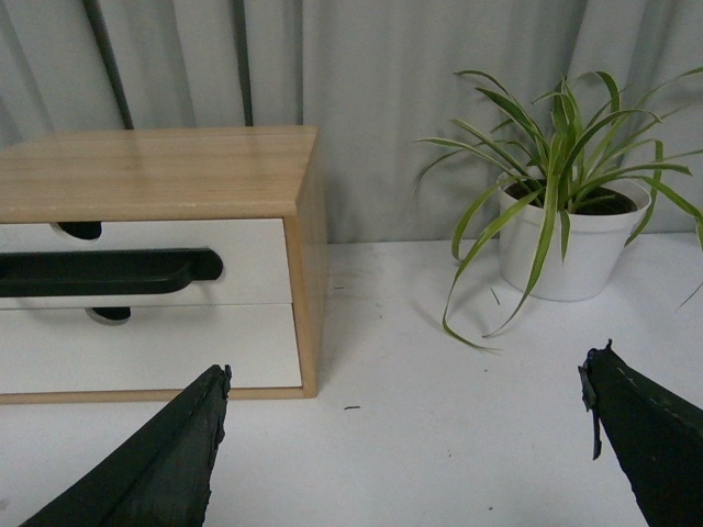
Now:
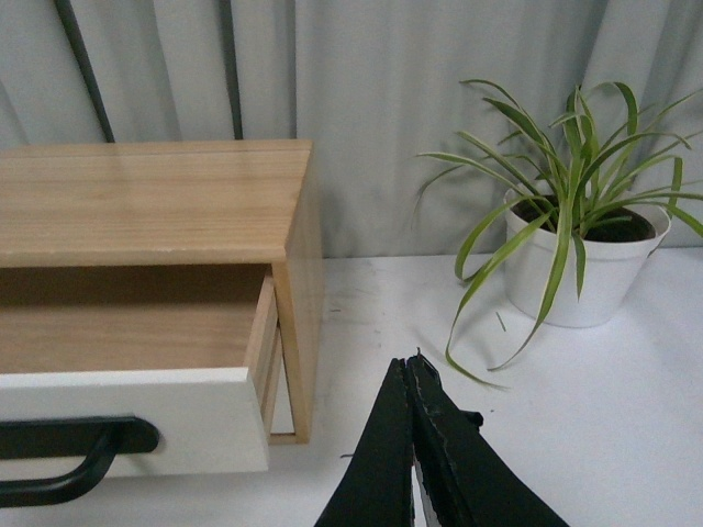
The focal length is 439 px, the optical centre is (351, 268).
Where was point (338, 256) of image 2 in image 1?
[342, 241]
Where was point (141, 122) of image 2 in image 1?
[159, 111]
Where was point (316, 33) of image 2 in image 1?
[321, 28]
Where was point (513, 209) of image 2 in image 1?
[506, 190]
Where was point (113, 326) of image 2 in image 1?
hidden
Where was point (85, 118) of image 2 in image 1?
[108, 108]
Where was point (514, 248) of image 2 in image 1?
[505, 223]
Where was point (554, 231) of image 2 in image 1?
[541, 206]
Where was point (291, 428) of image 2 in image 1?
[299, 382]
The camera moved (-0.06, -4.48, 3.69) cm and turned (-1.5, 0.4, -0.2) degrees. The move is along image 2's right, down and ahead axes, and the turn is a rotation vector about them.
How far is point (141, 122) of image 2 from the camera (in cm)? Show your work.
In image 1: (159, 111)
Lens distortion: small
With the camera's turn undone = (159, 111) rotated by (1.5, -0.4, 0.2) degrees = (154, 97)
Disparity in y = 97 - 122 = -25 px
Pixels from centre = 97 - 268 = -171 px
Depth = (focal length × move down - pixels from centre × move ahead) / disparity = (439 × (-4.48) - (-171) × 3.69) / (-25) = (-1966.72 - (-630.99)) / (-25) = -1335.73 / (-25) = 53.4 cm
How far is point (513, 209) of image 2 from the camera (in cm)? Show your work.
In image 1: (506, 190)
Lens distortion: small
With the camera's turn undone = (506, 190) rotated by (1.5, -0.4, 0.2) degrees = (504, 179)
Disparity in y = 179 - 209 = -30 px
Pixels from centre = 179 - 268 = -89 px
Depth = (focal length × move down - pixels from centre × move ahead) / disparity = (439 × (-4.48) - (-89) × 3.69) / (-30) = (-1966.72 - (-328.41)) / (-30) = -1638.31 / (-30) = 54.6 cm
